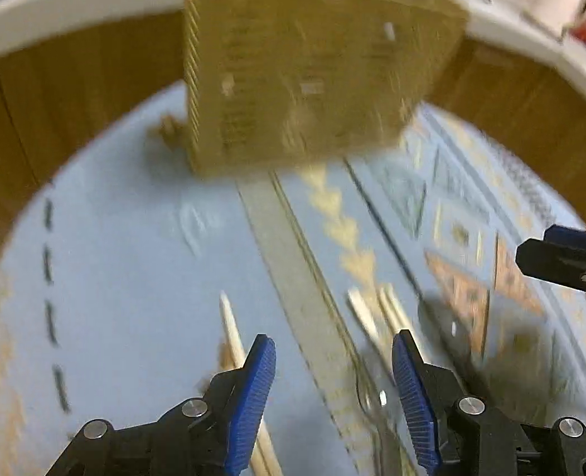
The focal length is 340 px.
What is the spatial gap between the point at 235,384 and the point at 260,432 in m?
0.085

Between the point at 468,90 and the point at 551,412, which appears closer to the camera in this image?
the point at 551,412

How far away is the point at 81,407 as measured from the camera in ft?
0.471

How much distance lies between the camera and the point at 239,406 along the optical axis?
0.266 feet

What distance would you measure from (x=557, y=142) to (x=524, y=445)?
2.937 feet

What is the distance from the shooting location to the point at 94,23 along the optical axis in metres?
0.245

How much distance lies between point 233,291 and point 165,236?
0.189ft

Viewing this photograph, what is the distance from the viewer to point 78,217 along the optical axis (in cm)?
20.4

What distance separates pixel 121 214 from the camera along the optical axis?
211 mm

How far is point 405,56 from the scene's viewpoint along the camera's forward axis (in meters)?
0.194

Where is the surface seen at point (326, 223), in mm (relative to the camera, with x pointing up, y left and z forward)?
(10, -23, 232)

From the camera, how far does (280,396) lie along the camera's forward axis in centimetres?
16.8

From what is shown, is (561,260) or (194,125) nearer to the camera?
(561,260)

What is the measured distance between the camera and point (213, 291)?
0.194 metres

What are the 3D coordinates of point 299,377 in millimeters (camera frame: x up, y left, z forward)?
(-75, -2, 174)

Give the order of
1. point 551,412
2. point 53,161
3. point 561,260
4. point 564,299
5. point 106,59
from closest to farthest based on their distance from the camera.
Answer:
point 561,260 → point 551,412 → point 564,299 → point 106,59 → point 53,161

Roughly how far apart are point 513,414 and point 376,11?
267 millimetres
